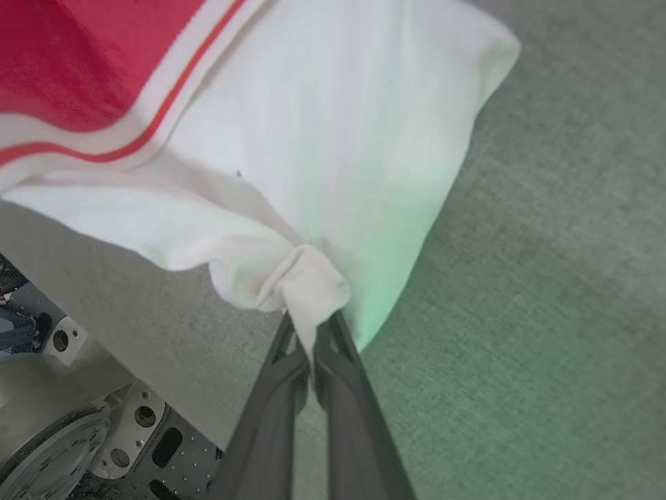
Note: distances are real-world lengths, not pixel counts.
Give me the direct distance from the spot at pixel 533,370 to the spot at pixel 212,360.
10.5 cm or so.
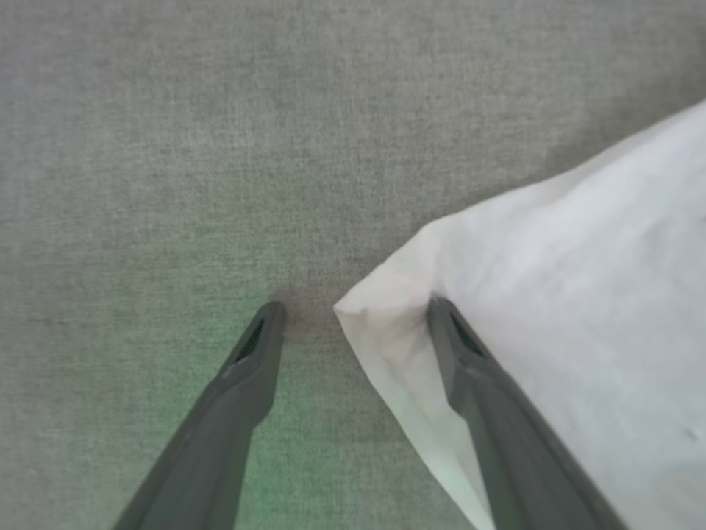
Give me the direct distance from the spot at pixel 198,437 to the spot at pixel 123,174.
8.0 cm or so.
